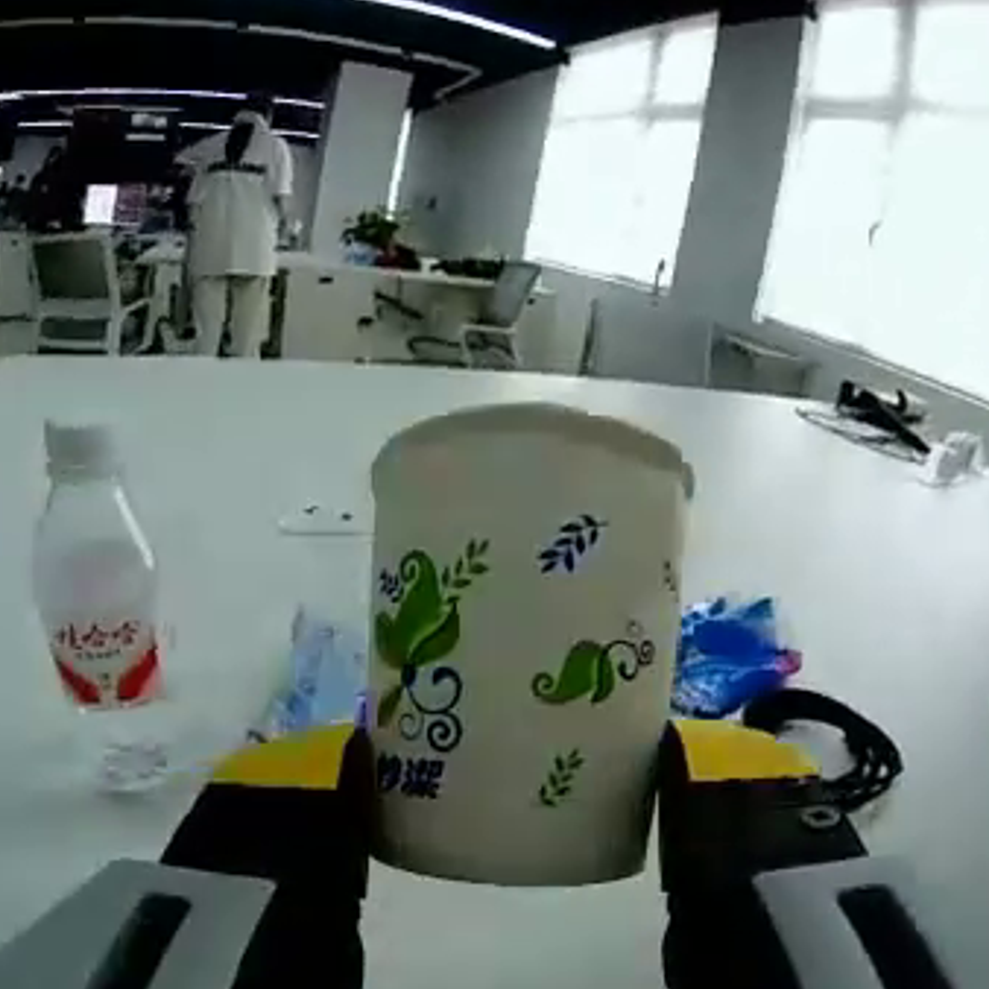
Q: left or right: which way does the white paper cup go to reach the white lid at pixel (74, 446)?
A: Left
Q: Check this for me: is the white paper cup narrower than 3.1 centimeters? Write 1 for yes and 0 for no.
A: 0
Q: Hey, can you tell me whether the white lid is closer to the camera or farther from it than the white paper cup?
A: Farther
